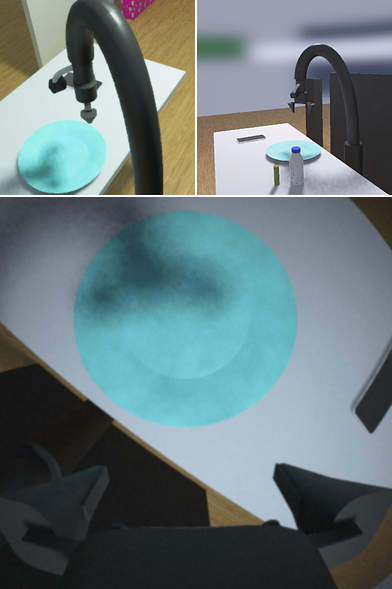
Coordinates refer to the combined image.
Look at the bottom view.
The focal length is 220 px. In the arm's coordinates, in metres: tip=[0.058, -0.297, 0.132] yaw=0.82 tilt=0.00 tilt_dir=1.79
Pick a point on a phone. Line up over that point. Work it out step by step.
Phone: at (382, 387)
Going straight down, the gripper lands at: (187, 394)
Gap right in the image ~ 0.304 m
Gap up in the image ~ 0.017 m
Image right, in the arm's axes = (cos(yaw), sin(yaw)) = (cos(0.82), sin(0.82)) = (0.682, 0.731)
Image up, in the arm's axes = (-sin(yaw), cos(yaw)) = (-0.731, 0.682)
Move = gap right * image right + gap up * image up = 0.304 * (0.682, 0.731) + 0.017 * (-0.731, 0.682) = (0.195, 0.234) m
Target = tip + move = (0.058, -0.297) + (0.195, 0.234) = (0.253, -0.063) m
Distance to move = sqrt(0.195**2 + 0.234**2) = 0.305 m
Lined up before moving (within 0.02 m)? 0.305 >= 0.02, so no
